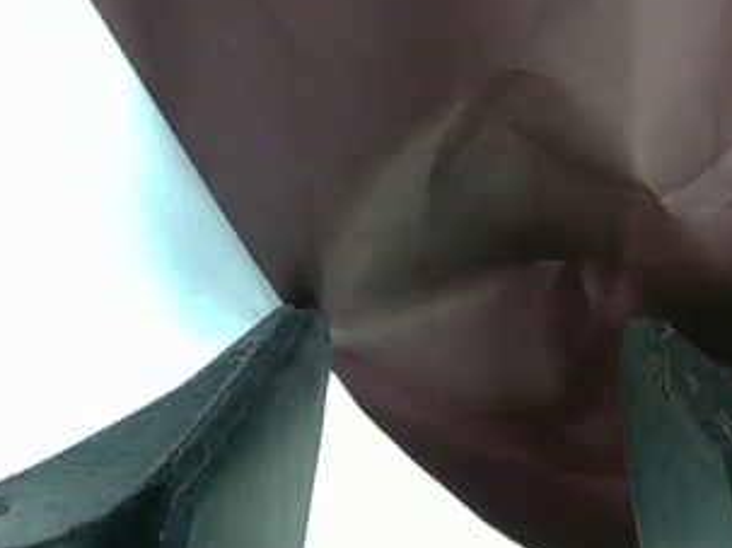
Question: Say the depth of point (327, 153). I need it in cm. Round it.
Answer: 12 centimetres

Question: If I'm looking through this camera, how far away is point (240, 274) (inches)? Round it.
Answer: 6 inches

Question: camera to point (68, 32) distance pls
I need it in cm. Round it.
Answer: 13 centimetres

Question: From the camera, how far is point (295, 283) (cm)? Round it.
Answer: 14 centimetres

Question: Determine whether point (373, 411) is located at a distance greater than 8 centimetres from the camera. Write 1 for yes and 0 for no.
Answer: 1

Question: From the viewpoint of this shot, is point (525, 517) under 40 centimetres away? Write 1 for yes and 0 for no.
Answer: 1

